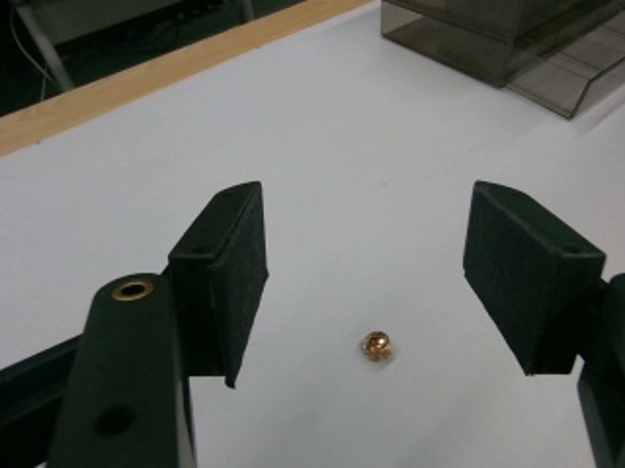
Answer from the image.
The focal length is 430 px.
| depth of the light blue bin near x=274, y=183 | light blue bin not found |
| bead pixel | x=375, y=346 |
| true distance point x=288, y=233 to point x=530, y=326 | 7.0 inches |
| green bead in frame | no |
